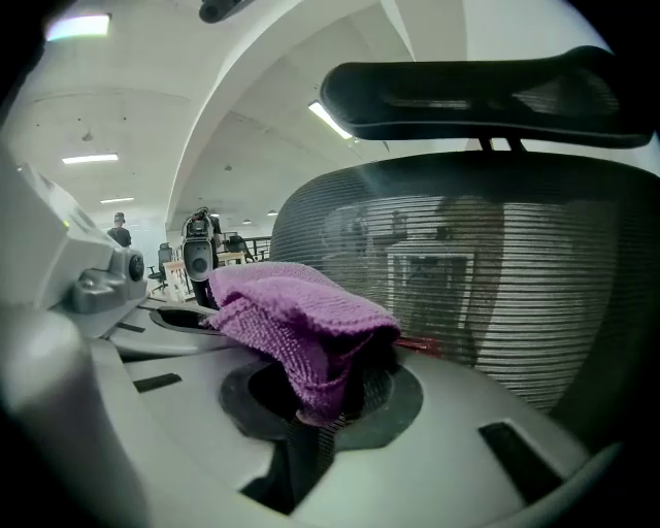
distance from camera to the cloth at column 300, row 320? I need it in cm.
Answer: The z-distance from the camera to the cloth at column 300, row 320 is 7.0 cm.
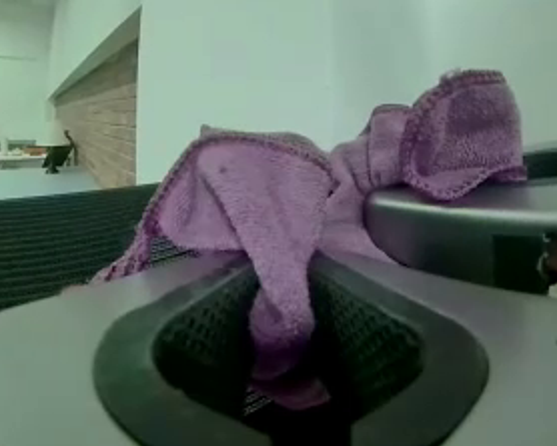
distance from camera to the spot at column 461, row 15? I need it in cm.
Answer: The z-distance from the camera to the spot at column 461, row 15 is 24.0 cm.
